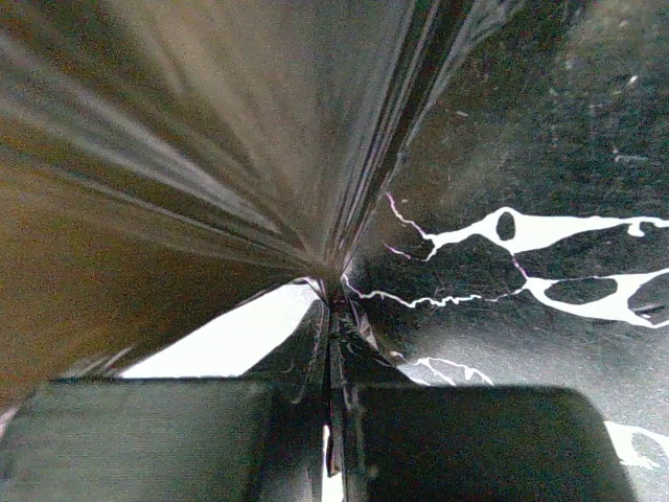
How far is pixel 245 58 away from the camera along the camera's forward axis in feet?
0.35

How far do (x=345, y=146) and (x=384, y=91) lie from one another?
20mm

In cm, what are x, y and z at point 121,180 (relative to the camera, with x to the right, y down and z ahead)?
(-7.4, -2.6, 14.0)

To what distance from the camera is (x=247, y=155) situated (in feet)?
0.41

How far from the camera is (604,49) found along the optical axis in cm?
6.2

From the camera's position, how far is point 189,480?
0.095ft

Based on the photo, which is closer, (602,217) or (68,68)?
(602,217)

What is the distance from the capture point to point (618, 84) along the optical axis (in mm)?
63

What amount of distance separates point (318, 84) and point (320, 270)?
65 millimetres

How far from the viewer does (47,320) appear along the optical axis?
0.16m

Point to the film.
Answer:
(208,157)

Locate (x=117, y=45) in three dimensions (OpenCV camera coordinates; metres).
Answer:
(-0.062, -0.060, 0.115)

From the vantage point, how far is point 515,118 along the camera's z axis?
0.08m

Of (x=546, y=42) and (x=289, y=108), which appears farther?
(x=289, y=108)

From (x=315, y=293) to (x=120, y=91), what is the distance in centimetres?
9.4

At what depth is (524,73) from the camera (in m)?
0.07

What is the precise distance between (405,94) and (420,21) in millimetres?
15

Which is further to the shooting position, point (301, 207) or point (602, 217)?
point (301, 207)
